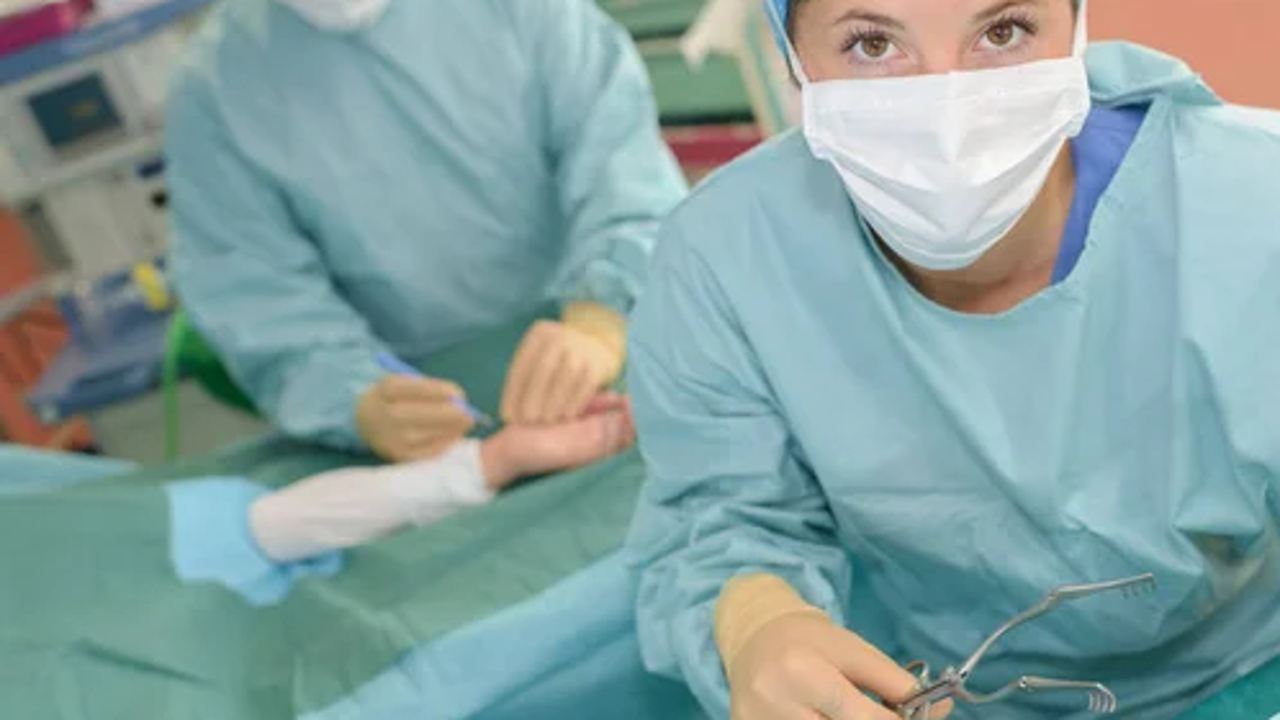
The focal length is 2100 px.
The breadth of the white face mask at (x=947, y=150) is about 15.3 cm.
The surgical gown at (x=409, y=176) and the metal forceps at (x=1019, y=685) differ in depth, and the closer of them is the metal forceps.
